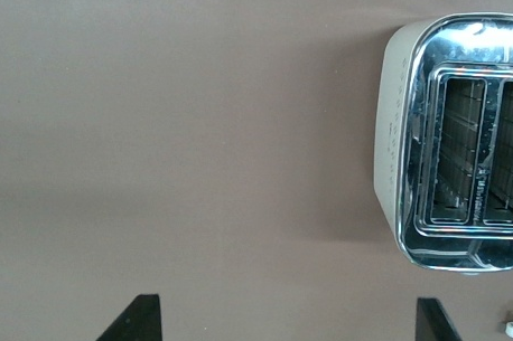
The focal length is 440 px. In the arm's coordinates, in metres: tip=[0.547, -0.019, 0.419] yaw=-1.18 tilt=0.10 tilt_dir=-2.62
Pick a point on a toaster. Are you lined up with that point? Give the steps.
Toaster: at (476, 85)
Where the gripper would land: (305, 127)
Error right in the image ≈ 0.161 m
Error up in the image ≈ 0.065 m
Image right, in the arm's axes = (cos(yaw), sin(yaw)) = (cos(-1.18), sin(-1.18)) = (0.381, -0.925)
Image up, in the arm's axes = (-sin(yaw), cos(yaw)) = (0.925, 0.381)
Move = error right · image right + error up · image up = 0.161 · (0.381, -0.925) + 0.065 · (0.925, 0.381) = (0.121, -0.124) m
Goal = tip + move = (0.547, -0.019) + (0.121, -0.124) = (0.668, -0.143) m
Distance to move = √(0.121² + (-0.124)²) = 0.173 m
Lined up (within 0.02 m)? 0.173 ≥ 0.02, so no
